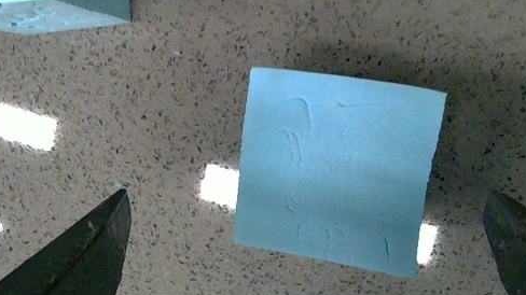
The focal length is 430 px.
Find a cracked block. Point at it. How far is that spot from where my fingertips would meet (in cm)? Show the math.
Where the fingertips would meet: at (297, 201), depth ≈ 10.0 cm
Cracked block: at (338, 149), depth ≈ 12.1 cm
Forward = object depth - fingertip depth = 12.1 - 10.0 = 2.1 cm
Right of the fingertips ≈ 1.3 cm
Down from the fingertips ≈ -1.0 cm
Distance = √(forward² + right² + down²) = √(2.1² + 1.3² + (-1.0)²) = 2.7 cm
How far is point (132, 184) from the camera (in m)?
0.20
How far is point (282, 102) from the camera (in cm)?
12.5
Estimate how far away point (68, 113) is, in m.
0.21
